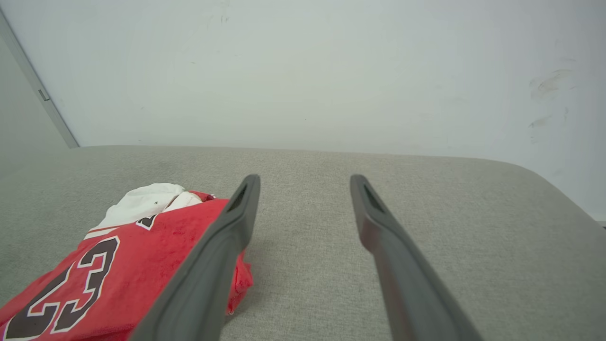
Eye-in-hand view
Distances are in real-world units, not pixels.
> Q: distance between the spot at pixel (393, 158) and the spot at pixel (203, 18)?
The spot at pixel (393, 158) and the spot at pixel (203, 18) are 0.525 m apart.
> Compute the norm of the vector from the spot at pixel (139, 116) to the spot at pixel (114, 168).
The estimated distance from the spot at pixel (114, 168) to the spot at pixel (139, 116) is 0.324 m.
> Report the depth value at the spot at pixel (344, 141).
Looking through the camera, the spot at pixel (344, 141) is about 0.624 m away.
